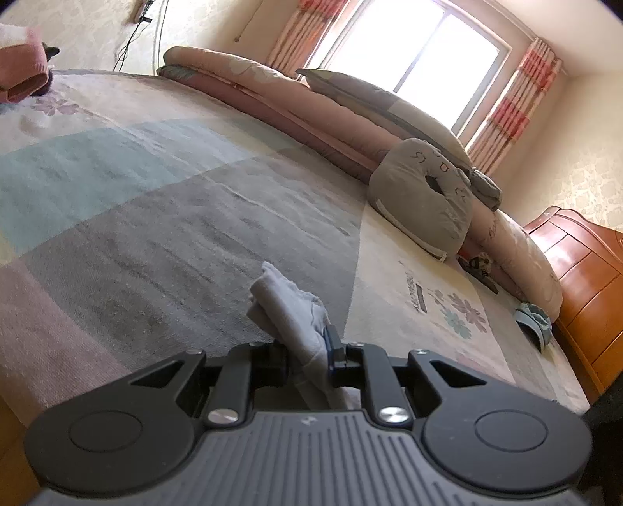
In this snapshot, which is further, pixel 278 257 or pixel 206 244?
pixel 278 257

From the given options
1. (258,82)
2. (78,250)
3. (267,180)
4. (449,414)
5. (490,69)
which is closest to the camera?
(449,414)

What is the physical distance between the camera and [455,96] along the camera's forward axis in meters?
2.121

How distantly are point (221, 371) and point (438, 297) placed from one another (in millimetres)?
457

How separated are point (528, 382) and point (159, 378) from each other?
1.926 feet

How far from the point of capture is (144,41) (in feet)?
3.533

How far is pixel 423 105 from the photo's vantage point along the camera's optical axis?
2.231 metres

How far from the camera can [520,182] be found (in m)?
2.037

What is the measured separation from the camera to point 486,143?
6.632ft

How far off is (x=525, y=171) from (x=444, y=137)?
6.468ft

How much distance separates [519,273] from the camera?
86.0 cm

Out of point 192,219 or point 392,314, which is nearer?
point 192,219

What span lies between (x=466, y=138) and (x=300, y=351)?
2722 mm

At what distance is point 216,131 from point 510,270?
1.021 metres

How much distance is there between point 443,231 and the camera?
2.129 feet

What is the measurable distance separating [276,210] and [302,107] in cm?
62.1

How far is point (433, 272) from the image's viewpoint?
0.555 m

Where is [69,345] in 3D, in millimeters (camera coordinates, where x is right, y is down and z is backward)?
(-132, 46, -114)

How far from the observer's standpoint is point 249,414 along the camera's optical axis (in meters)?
0.062

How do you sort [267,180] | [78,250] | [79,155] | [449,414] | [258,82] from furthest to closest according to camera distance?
[258,82], [267,180], [79,155], [78,250], [449,414]

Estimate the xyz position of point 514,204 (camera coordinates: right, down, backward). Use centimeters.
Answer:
(176.7, -49.8, -200.5)

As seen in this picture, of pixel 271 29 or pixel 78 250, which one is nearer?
pixel 78 250

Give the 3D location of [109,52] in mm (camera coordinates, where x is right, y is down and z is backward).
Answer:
(-1018, -1075, -915)
